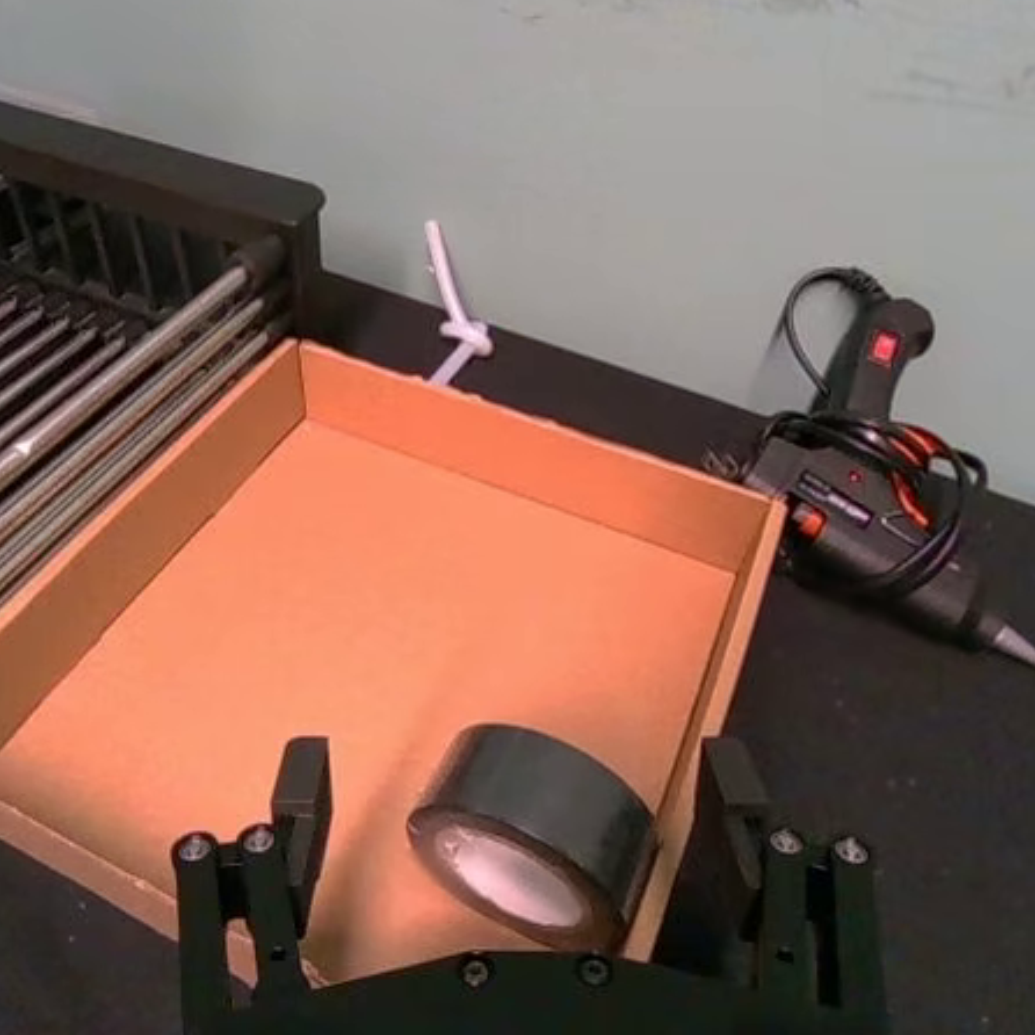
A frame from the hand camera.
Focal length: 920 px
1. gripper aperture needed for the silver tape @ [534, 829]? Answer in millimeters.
54 mm.
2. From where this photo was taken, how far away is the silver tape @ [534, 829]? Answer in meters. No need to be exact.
0.20 m.
